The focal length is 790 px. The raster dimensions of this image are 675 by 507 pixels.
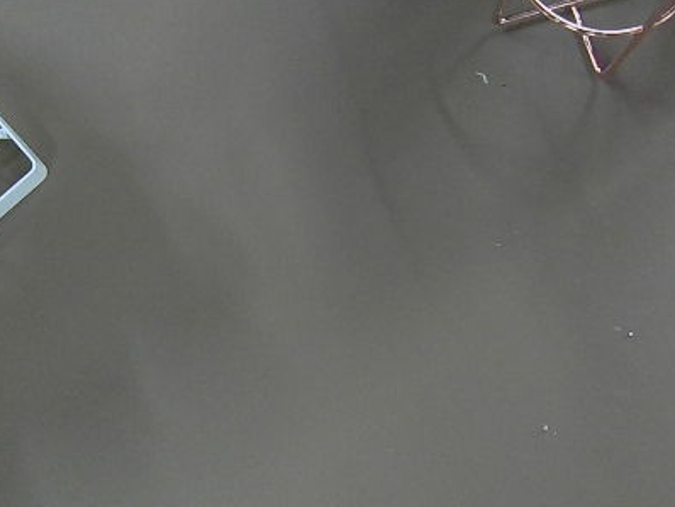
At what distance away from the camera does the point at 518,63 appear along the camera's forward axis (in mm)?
403

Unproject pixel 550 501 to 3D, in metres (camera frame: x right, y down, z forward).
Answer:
(0.101, 0.117, 0.371)

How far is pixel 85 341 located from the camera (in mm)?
390

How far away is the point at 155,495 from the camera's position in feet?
1.242

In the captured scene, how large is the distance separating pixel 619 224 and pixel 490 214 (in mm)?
65

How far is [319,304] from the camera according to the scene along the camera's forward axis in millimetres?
389

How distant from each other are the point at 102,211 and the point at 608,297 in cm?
25.5

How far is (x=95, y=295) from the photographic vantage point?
0.394 meters

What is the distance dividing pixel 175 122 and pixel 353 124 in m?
0.091

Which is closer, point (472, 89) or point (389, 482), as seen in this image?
point (389, 482)

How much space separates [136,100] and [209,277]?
9.9cm

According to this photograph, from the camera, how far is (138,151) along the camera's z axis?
0.403 m

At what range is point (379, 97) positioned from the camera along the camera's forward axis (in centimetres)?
40.3

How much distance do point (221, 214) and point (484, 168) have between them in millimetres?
134

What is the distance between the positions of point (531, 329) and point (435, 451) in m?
0.075

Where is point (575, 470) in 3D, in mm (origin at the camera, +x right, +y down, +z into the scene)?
(113, 103, 373)

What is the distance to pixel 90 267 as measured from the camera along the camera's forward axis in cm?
39.6

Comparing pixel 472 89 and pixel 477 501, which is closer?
pixel 477 501

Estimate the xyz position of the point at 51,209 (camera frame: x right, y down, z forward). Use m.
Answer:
(-0.143, -0.022, 0.401)

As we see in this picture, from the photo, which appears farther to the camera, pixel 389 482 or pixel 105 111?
pixel 105 111

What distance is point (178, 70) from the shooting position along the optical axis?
16.10 inches
